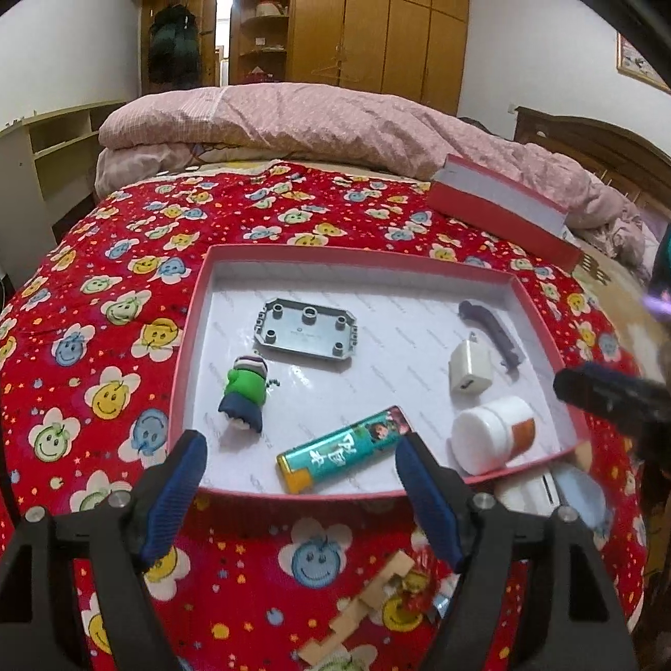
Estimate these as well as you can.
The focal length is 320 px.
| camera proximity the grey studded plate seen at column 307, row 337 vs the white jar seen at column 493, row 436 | The white jar. |
